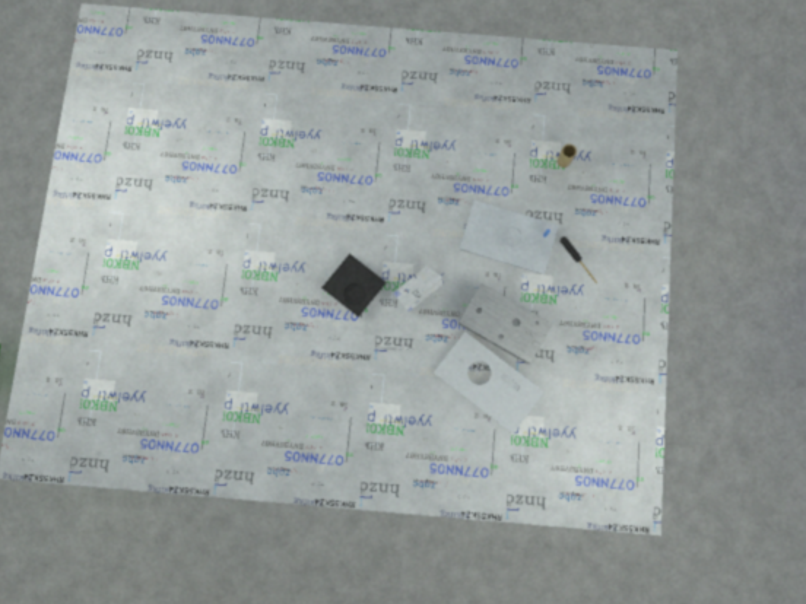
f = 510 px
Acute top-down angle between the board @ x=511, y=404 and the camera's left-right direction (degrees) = 38
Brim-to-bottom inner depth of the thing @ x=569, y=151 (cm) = 4.7
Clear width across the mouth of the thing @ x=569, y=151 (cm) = 2.5
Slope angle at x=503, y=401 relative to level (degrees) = 0
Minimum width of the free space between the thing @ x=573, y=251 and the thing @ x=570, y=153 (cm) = 14.5
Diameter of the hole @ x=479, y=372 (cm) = 4.6
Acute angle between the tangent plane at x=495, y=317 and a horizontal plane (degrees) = 0
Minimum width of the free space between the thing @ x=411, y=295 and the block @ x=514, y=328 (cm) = 6.6
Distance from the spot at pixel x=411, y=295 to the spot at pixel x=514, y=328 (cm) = 20.3
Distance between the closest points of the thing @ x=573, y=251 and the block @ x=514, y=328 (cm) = 12.6
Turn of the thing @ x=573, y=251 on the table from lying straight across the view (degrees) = 54
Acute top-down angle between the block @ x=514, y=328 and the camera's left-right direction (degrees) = 31
